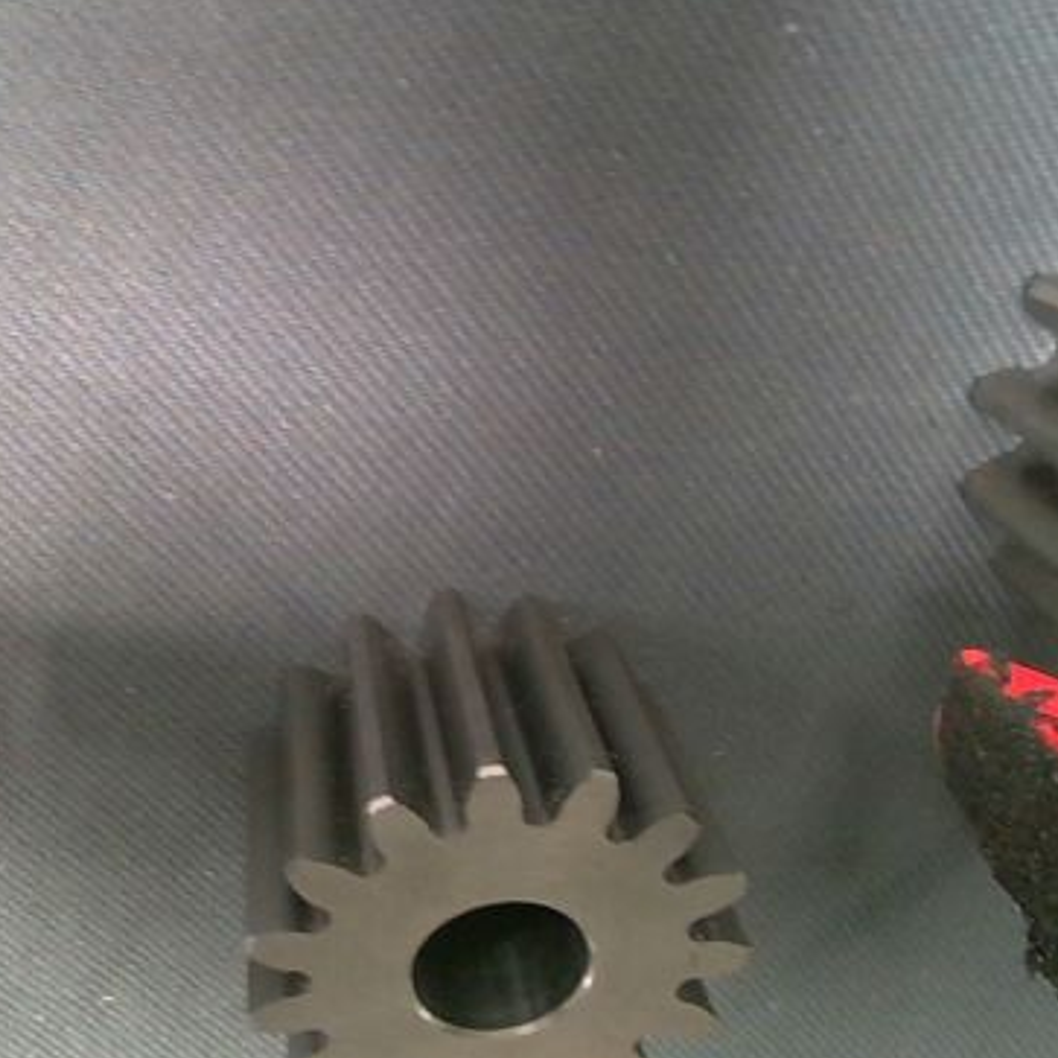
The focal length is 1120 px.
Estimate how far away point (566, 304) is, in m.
0.097
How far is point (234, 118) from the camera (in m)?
0.088
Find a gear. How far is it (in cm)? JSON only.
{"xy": [569, 887], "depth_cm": 8.9}
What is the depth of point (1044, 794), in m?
0.083
